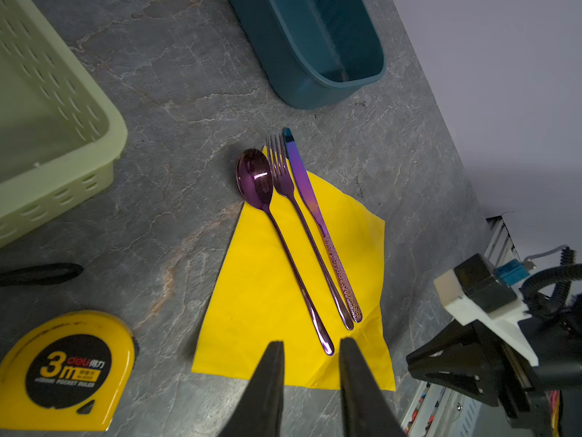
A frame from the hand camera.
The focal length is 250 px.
Q1. If you had to point to where the yellow tape measure isn't, would you point left or right of centre?
A1. right

Q2. Is 'go right' good advice for getting the gripper to the yellow tape measure, judging by the camera view?
A2. no

